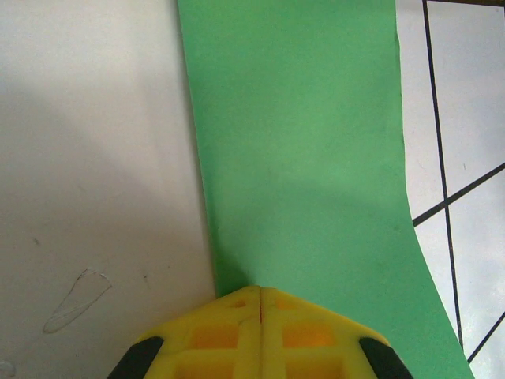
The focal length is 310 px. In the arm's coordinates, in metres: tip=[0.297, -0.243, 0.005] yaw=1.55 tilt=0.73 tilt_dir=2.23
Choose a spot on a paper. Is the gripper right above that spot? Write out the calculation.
Paper: pixel (295, 79)
Going straight down, the gripper lands at: (252, 303)
Offset right in the picture: about 0.016 m
Offset up in the picture: about 0.070 m
Picture right, in the arm's axes = (cos(yaw), sin(yaw)) = (cos(1.55), sin(1.55)) = (0.021, 1.000)
Picture up, in the arm's axes = (-sin(yaw), cos(yaw)) = (-1.000, 0.021)
Move = offset right * picture right + offset up * picture up = 0.016 * (0.021, 1.000) + 0.070 * (-1.000, 0.021) = (-0.070, 0.017) m
Target = tip + move = (0.297, -0.243) + (-0.070, 0.017) = (0.227, -0.226) m
Distance to move = sqrt((-0.070)^2 + 0.017^2) = 0.072 m
Lined up (within 0.02 m)? 0.072 >= 0.02, so no
